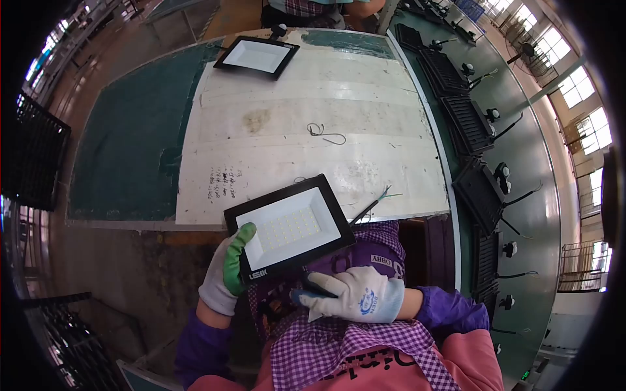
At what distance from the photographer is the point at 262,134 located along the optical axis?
37.5cm

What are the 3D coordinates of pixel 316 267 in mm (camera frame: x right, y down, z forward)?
(12, 156, 442)

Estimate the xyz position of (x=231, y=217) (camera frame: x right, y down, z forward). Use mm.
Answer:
(-130, 30, 310)

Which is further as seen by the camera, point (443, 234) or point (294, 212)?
point (443, 234)

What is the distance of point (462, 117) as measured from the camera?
40.2 centimetres

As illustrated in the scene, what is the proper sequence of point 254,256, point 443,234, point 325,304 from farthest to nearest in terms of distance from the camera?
point 443,234
point 254,256
point 325,304

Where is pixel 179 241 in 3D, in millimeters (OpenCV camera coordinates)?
(-789, 252, 1001)

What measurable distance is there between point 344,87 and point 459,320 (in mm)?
533

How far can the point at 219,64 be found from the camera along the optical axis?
1.250ft

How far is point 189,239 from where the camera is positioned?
1007 millimetres

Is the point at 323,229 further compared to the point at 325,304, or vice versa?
the point at 323,229

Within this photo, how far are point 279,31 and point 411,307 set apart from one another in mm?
679

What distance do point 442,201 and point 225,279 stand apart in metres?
0.444

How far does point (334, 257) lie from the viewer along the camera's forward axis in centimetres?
45.4

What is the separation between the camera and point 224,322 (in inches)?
9.87

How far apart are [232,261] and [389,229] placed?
0.392 metres

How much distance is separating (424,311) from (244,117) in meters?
0.487

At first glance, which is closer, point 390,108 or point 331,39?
point 390,108

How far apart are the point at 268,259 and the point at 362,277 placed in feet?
0.466

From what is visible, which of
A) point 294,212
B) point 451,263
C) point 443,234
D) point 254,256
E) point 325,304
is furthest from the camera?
point 443,234

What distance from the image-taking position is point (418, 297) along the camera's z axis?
255 millimetres

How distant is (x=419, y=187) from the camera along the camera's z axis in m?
0.375

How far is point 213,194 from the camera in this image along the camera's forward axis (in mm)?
341
